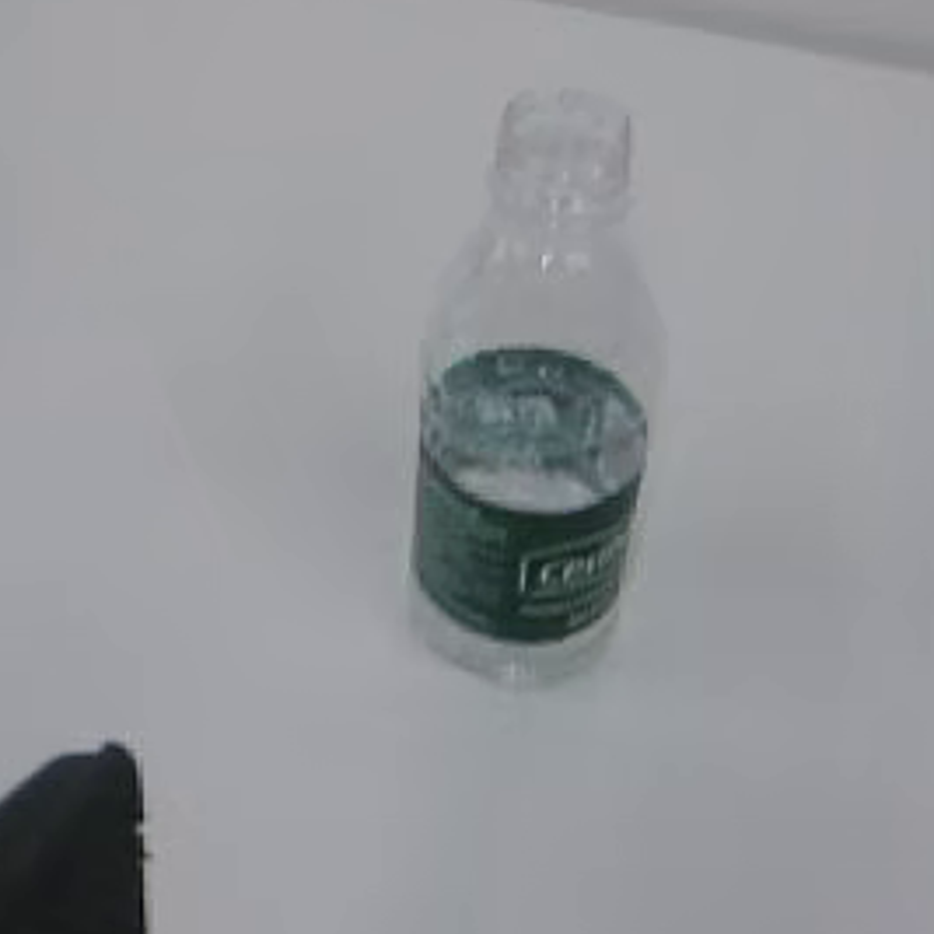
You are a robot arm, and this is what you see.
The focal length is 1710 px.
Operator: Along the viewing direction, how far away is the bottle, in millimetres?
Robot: 394
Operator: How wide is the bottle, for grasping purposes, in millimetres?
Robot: 54
